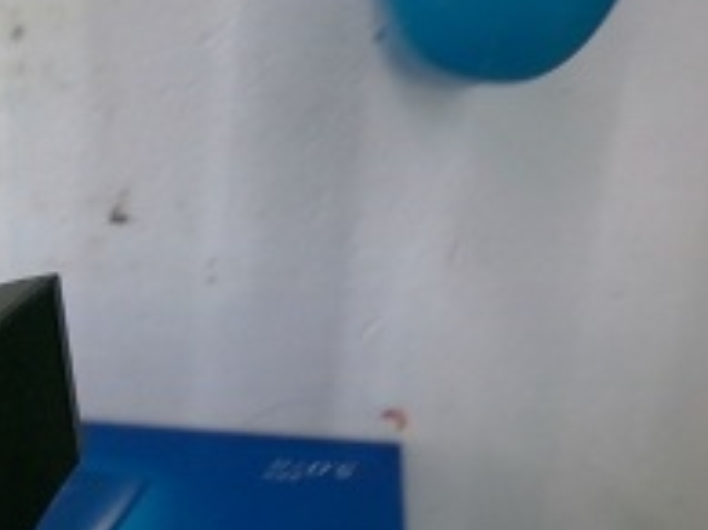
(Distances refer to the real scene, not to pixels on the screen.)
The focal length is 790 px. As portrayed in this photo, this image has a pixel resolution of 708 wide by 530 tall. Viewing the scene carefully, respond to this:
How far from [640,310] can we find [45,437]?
0.264 metres

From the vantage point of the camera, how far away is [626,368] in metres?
0.316

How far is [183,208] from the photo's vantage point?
30.7 centimetres

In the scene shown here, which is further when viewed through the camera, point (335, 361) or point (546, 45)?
point (335, 361)

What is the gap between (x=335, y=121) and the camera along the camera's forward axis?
0.298 metres

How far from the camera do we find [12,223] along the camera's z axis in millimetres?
310

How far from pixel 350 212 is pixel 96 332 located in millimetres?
113

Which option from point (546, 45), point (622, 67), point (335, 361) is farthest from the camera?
point (335, 361)

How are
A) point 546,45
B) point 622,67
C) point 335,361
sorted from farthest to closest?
point 335,361, point 622,67, point 546,45

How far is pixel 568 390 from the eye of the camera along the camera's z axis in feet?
1.044

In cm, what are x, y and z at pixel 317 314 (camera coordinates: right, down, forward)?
(-1.4, 2.0, 31.4)

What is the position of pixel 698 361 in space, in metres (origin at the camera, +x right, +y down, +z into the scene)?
(0.140, 0.039, 0.314)

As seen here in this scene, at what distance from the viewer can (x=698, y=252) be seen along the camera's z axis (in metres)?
0.305

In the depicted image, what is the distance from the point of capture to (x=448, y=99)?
29.5cm

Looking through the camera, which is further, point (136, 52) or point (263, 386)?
point (263, 386)

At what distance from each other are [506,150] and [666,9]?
76 millimetres

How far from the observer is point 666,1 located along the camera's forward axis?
11.25 inches

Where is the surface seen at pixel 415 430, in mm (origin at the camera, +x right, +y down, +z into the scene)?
(26, 68, 324)

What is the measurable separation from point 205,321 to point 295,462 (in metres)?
0.067

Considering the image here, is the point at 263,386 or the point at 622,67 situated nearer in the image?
the point at 622,67

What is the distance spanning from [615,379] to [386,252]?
107mm

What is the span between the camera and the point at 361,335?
1.035ft

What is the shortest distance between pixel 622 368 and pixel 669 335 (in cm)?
2.3
